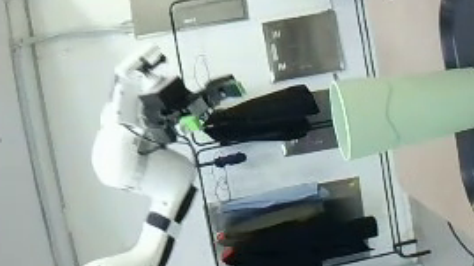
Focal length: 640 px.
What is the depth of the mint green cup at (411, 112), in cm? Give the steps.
Physical span ≈ 6.9 cm
Endpoints: (402, 76), (418, 141)
Span in pixels = √((418 − 402)² + (141 − 76)²) = 67 px
Distance = focal length × physical span / span in pixels = 640 × 6.9 / 67 = 65.9 cm
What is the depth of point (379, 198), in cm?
447.4
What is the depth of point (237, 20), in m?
4.213
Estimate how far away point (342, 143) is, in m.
0.701
